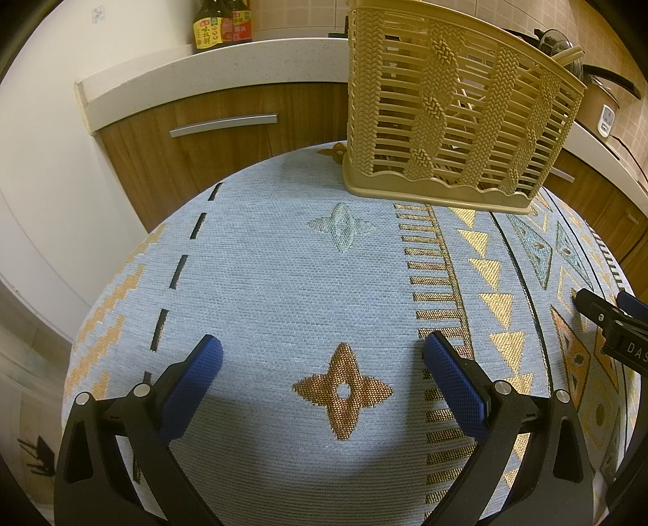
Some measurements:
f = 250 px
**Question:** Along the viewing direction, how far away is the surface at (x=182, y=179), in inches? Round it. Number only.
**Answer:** 12

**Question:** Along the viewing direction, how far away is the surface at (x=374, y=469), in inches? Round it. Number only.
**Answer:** 3

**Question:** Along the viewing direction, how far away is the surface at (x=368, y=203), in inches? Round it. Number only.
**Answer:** 7

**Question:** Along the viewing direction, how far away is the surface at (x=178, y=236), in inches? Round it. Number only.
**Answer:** 6

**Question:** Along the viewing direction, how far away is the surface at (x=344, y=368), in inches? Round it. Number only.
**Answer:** 4

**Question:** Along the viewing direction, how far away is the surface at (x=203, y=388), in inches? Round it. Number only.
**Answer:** 3

